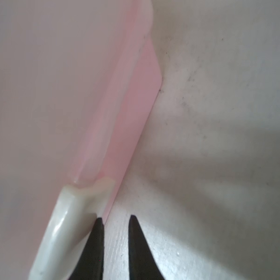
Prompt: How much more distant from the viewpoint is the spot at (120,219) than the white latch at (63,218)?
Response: 8.1 centimetres more distance.

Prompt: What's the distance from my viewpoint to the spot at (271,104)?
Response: Depth: 12.9 centimetres.

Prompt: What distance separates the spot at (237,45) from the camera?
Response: The depth is 14.3 centimetres.

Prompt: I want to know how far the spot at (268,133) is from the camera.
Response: About 12.7 centimetres.

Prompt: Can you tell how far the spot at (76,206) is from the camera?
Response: The depth is 6.9 centimetres.

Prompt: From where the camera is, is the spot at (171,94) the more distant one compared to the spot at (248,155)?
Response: yes

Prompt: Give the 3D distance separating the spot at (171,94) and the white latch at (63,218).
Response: Estimated: 12.8 centimetres.

